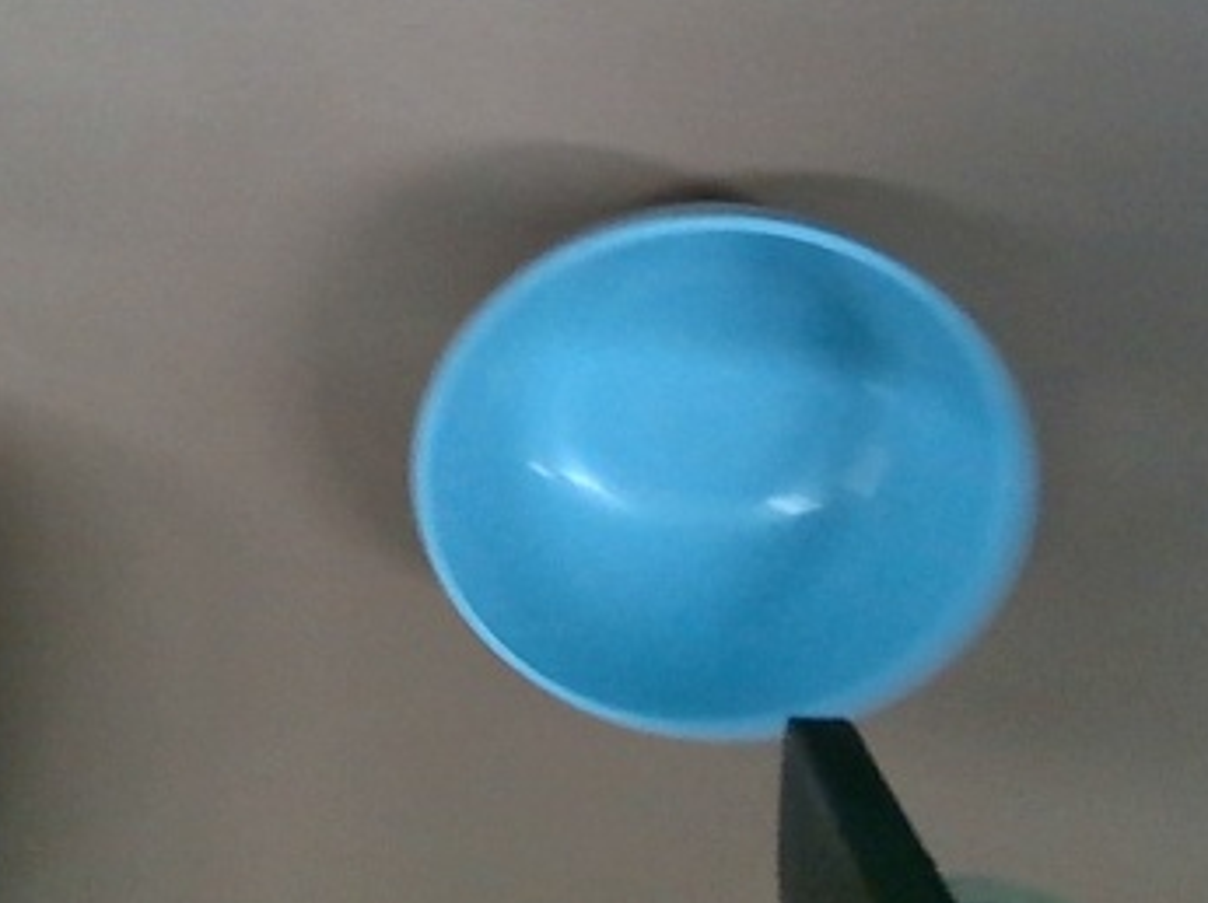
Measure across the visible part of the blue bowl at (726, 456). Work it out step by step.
Actual span ≈ 13.7 cm
Edges: (414, 472), (1034, 472)
Apparent span = 1034 − 414 = 620 px
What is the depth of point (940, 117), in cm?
32.0
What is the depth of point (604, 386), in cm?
34.8
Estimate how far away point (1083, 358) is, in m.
0.339
